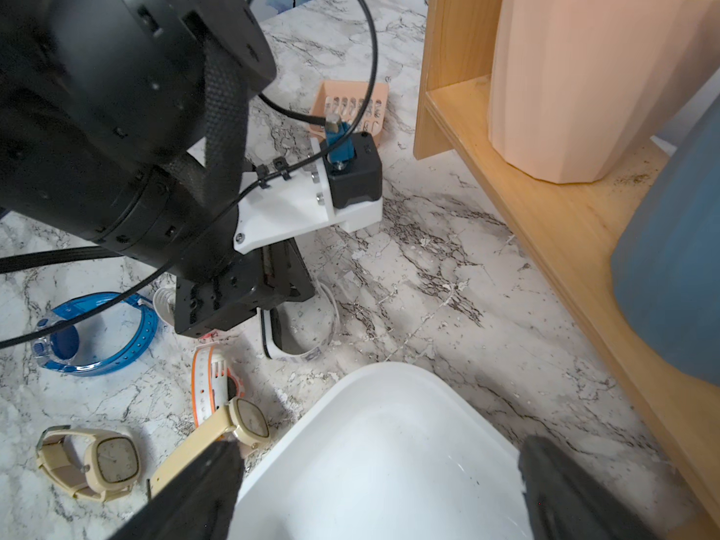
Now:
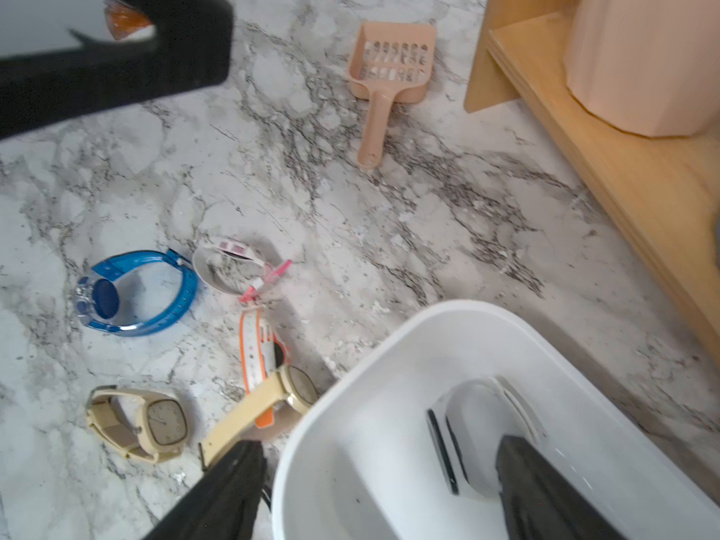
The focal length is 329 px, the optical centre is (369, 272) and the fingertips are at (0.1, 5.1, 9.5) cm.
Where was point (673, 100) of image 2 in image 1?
[568, 152]
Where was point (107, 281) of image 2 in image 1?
[67, 322]
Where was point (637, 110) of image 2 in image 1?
[542, 161]
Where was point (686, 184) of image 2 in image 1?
[589, 224]
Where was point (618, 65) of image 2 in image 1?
[519, 125]
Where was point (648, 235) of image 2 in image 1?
[557, 271]
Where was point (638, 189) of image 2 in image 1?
[547, 228]
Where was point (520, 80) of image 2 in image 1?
[451, 134]
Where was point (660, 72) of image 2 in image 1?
[550, 131]
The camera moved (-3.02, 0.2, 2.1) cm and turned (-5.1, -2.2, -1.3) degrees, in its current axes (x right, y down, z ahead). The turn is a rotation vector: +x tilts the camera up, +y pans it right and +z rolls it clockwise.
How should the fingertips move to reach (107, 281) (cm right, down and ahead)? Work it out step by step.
In image 1: (67, 322)
Lens distortion: small
Without the rotation = (67, 322) rotated by (5.1, 2.2, 1.3) degrees = (91, 285)
Shift in x = 91 - 107 = -16 px
Pixels from centre = 91 - 369 = -278 px
Depth = (focal length · move right - pixels from centre · move ahead) / shift = (329 · (-3.02) - (-278) · 2.1) / (-16) = (-993.58 - (-583.8)) / (-16) = -409.78 / (-16) = 25.6 cm
Right of the camera ≈ -20.5 cm
Down from the camera ≈ 0.6 cm
From the fingertips = (right, down, depth) - fingertips = (-20.5, 0.6, 25.6) - (0.1, 5.1, 9.5) = (-20.6, -4.5, 16.1) cm
Would closing now pinch that exact spot? no
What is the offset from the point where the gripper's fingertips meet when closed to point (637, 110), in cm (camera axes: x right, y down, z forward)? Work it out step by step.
In image 1: (542, 161)
Lens distortion: small
Without the rotation = (542, 161) rotated by (5.1, 2.2, 1.3) degrees = (568, 129)
Shift in x = 568 - 637 = -69 px
Pixels from centre = 568 - 369 = 199 px
Depth = (focal length · move right - pixels from centre · move ahead) / shift = (329 · (-3.02) - 199 · 2.1) / (-69) = (-993.58 - 417.9) / (-69) = -1411.48 / (-69) = 20.5 cm
Right of the camera ≈ 16.7 cm
Down from the camera ≈ -9.4 cm
From the fingertips = (right, down, depth) - fingertips = (16.7, -9.4, 20.5) - (0.1, 5.1, 9.5) = (16.6, -14.5, 11.0) cm
Would closing now pinch that exact spot? no
